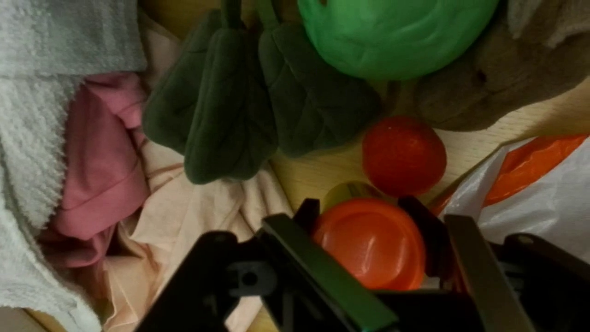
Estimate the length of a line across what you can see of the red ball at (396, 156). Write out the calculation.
Physical size ≈ 4.4 cm
Edges: (362, 160), (445, 152)
Apparent size = √((445 − 362)² + (160 − 152)²) = 83 px
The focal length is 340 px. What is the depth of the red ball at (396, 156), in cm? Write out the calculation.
Depth = focal length × physical size ÷ apparent size = 340 × 4.4 ÷ 83 = 18.0 cm
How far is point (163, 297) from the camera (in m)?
0.09
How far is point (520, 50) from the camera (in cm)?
12.8
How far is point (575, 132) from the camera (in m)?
0.19
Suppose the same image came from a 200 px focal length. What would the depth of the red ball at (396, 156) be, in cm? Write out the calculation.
Depth = focal length × physical size ÷ apparent size = 200 × 4.4 ÷ 83 = 10.6 cm
